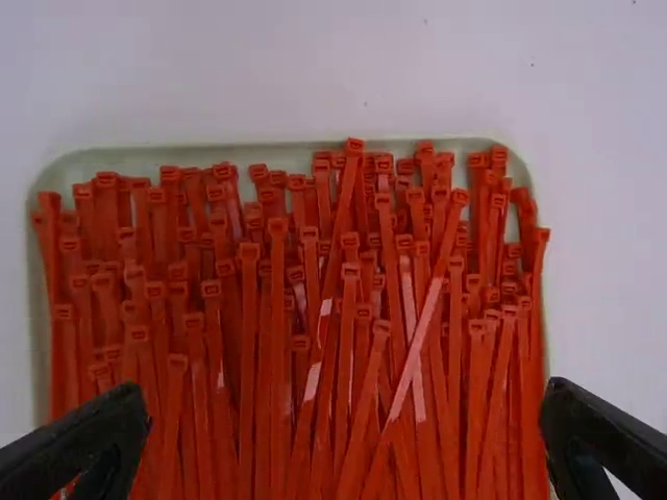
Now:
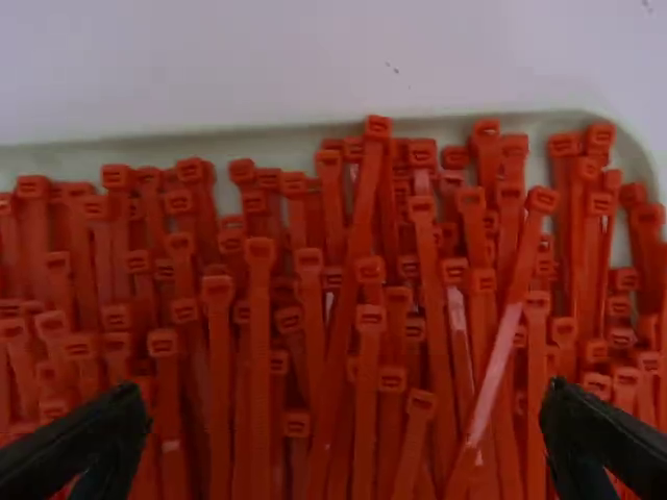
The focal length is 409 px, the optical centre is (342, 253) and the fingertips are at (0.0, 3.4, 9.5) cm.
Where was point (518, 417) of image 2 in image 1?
[443, 338]
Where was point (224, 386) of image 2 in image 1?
[253, 318]
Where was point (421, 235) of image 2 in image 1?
[383, 219]
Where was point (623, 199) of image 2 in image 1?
[514, 198]
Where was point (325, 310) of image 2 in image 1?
[319, 268]
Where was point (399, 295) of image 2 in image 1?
[369, 257]
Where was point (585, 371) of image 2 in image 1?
[485, 308]
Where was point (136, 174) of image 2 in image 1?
[184, 173]
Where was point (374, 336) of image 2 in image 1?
[352, 283]
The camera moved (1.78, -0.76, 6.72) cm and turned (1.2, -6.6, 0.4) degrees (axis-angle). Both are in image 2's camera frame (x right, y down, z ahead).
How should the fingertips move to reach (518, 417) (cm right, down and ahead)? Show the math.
Match in image 1: (443, 338)
Lens distortion: small
Without the rotation = (443, 338) rotated by (-1.2, 6.6, -0.4) degrees = (496, 349)
Shift in y = 349 - 417 = -68 px
Pixels from centre = 349 - 253 = 96 px
Depth = (focal length * move down - pixels from centre * move ahead) / shift = (409 * (-0.76) - 96 * 6.72) / (-68) = (-310.84 - 645.12) / (-68) = -955.96 / (-68) = 14.1 cm
Right of the camera = (x - centre x) * depth / focal length = (518 - 342) * 14.1 / 409 = 6.1 cm
Down from the camera = (y - centre y) * depth / focal length = (417 - 253) * 14.1 / 409 = 5.7 cm
Offset = (right, down, depth) - fingertips = (6.1, 5.7, 14.1) - (0.0, 3.4, 9.5) = (6.1, 2.3, 4.6) cm
Would closing now pinch that exact spot? no
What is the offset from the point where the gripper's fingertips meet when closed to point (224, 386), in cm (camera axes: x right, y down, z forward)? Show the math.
Match in image 1: (253, 318)
Lens distortion: small
Without the rotation = (253, 318) rotated by (-1.2, 6.6, -0.4) degrees = (302, 326)
Shift in x = 302 - 224 = 78 px
Pixels from centre = 302 - 342 = -40 px
Depth = (focal length * move right - pixels from centre * move ahead) / shift = (409 * 1.78 - (-40) * 6.72) / 78 = (728.02 - (-268.8)) / 78 = 996.82 / 78 = 12.8 cm
Right of the camera = (x - centre x) * depth / focal length = (224 - 342) * 12.8 / 409 = -3.7 cm
Down from the camera = (y - centre y) * depth / focal length = (386 - 253) * 12.8 / 409 = 4.2 cm
Offset = (right, down, depth) - fingertips = (-3.7, 4.2, 12.8) - (0.0, 3.4, 9.5) = (-3.7, 0.8, 3.3) cm
Would closing now pinch that exact spot? no
